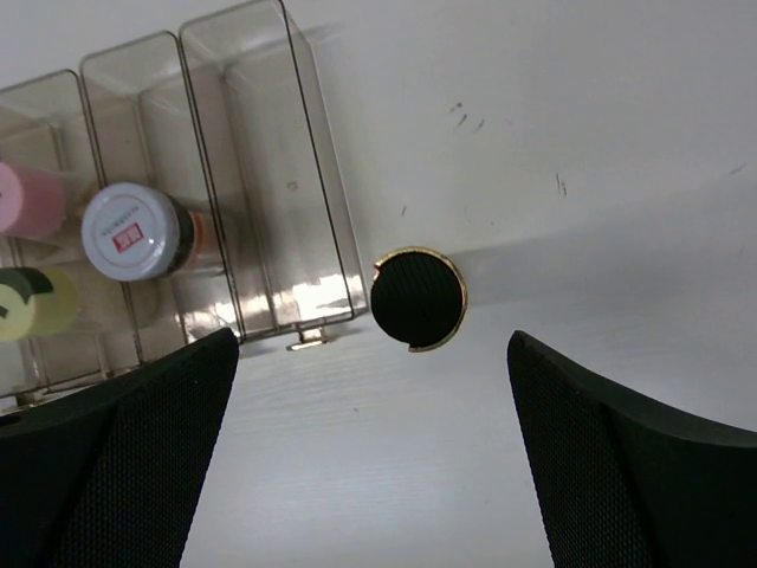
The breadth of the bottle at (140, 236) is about fifty-six millimetres.
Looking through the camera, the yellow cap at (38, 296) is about two hundred eighty-four millimetres away.
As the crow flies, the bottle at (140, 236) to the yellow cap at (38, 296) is seventy-three millimetres.
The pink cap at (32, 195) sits two hundred eighty-seven millimetres from the camera.
